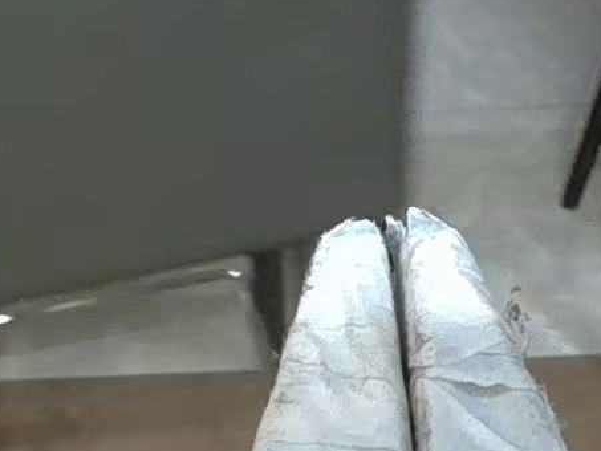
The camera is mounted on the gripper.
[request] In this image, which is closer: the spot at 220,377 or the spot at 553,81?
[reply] The spot at 220,377
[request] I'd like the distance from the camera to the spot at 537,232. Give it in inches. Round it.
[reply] 50 in
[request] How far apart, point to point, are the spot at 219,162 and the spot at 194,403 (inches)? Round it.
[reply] 28 in
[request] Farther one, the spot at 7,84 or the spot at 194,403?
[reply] The spot at 194,403
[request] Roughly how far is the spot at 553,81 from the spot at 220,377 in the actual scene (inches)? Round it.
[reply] 36 in
